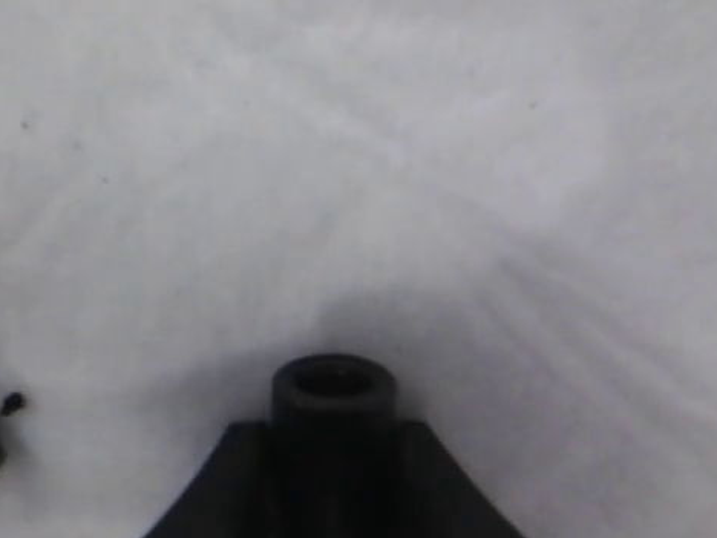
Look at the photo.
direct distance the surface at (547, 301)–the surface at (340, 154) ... 3.8 centimetres
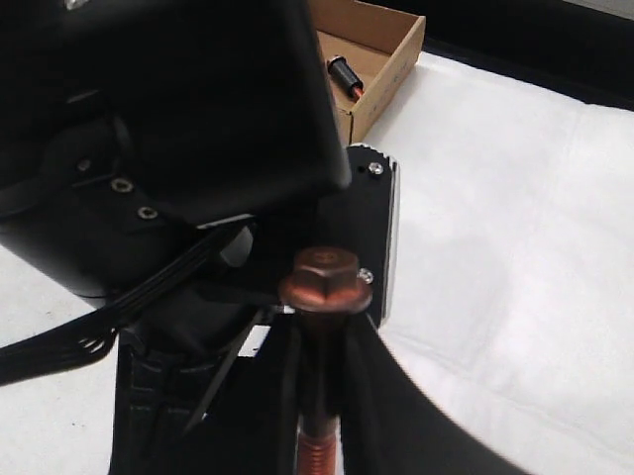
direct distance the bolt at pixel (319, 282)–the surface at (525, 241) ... 29.5 centimetres
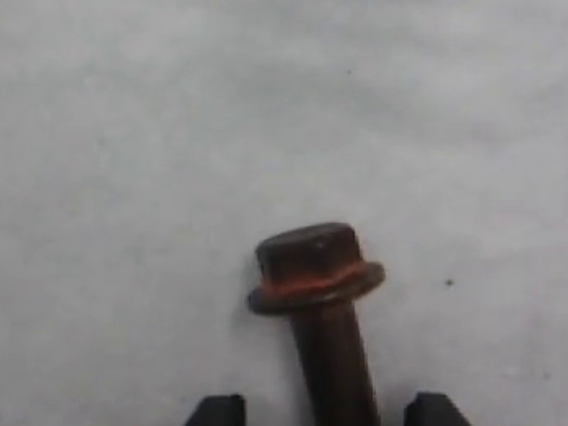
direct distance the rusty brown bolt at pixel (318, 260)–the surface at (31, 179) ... 4.7 centimetres
